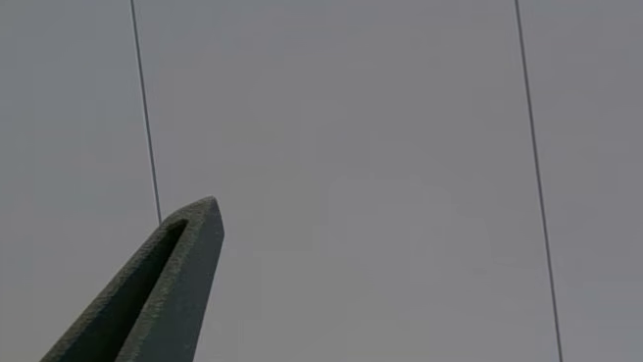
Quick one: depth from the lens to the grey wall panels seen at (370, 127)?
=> 58.9 cm
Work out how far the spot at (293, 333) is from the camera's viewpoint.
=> 59.3 cm
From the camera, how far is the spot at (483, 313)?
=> 57.4 cm
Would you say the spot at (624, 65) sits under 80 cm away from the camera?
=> yep
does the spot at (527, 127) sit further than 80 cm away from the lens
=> nope
